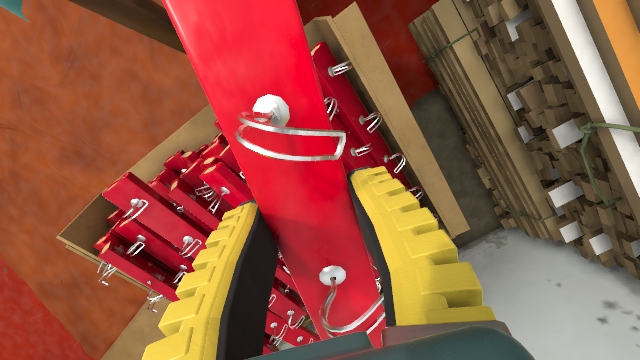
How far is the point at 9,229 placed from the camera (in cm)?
105.6

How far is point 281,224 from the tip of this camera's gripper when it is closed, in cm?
1.6

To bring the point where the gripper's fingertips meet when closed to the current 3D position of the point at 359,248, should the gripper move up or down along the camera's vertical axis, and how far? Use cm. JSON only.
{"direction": "down", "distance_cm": 1.9}

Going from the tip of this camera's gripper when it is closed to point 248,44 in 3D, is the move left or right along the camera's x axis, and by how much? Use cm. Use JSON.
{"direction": "left", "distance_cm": 2.2}

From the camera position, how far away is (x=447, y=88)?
743 mm

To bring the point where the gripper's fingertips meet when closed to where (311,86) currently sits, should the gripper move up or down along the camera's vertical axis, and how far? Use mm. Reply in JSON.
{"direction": "up", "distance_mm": 54}

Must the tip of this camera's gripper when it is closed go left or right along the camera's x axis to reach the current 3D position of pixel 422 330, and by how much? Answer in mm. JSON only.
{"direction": "right", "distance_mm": 25}

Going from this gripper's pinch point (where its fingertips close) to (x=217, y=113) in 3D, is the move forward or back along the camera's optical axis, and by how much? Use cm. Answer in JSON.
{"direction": "back", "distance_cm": 3.0}

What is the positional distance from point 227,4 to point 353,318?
17.0cm

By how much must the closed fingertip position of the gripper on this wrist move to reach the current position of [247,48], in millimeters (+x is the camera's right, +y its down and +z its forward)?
(-22, -65, -40)

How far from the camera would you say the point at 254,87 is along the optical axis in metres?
0.10

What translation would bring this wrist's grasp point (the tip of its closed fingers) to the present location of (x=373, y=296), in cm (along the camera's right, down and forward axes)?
(3.5, 5.1, 1.9)

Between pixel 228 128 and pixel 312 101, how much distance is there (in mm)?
36

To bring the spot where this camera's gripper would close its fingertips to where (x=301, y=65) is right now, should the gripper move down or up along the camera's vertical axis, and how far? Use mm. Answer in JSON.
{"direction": "up", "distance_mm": 61}

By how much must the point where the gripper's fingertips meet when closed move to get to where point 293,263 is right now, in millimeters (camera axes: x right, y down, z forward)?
(-10, 27, 5)

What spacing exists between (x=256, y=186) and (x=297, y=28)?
6.6 cm

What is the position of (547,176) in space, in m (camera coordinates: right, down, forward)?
(0.536, -0.008, 0.641)

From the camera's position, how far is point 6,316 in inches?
45.47

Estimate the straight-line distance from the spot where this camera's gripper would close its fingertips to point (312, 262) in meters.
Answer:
0.03

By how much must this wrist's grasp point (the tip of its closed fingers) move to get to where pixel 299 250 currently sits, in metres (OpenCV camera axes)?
(-0.006, 0.019, 0.001)
